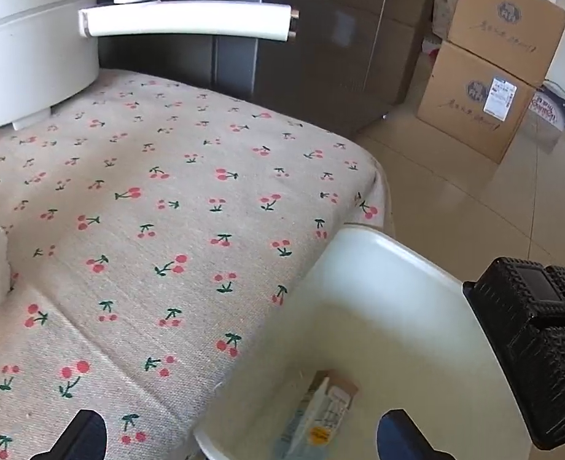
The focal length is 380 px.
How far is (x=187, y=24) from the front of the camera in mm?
317

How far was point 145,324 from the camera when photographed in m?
0.16

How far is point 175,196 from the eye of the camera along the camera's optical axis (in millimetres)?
236

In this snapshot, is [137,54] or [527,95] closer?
[137,54]

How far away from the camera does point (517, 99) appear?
3.305 feet

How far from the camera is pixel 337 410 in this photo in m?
0.40

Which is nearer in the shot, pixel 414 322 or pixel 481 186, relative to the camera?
pixel 414 322

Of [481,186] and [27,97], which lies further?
[481,186]

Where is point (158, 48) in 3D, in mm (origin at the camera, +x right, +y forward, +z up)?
(-179, 516, 291)

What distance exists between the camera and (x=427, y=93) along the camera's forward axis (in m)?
1.18

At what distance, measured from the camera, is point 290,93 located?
56.2 centimetres

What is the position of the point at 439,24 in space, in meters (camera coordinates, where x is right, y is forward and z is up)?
(0.933, 1.864, 1.257)

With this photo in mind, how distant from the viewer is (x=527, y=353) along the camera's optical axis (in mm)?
155

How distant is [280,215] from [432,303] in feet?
0.56

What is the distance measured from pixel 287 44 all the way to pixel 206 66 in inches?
4.61

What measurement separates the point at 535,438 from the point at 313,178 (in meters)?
0.21

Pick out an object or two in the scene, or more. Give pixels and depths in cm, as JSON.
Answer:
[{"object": "cherry-print tablecloth", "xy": [145, 241], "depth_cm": 20.0}, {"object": "white electric pot", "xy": [4, 57], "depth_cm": 24.9}, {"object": "small carton", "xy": [317, 420], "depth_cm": 37.1}, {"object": "white bin", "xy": [385, 260], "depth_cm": 31.8}]

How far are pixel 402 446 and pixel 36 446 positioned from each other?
0.14 meters
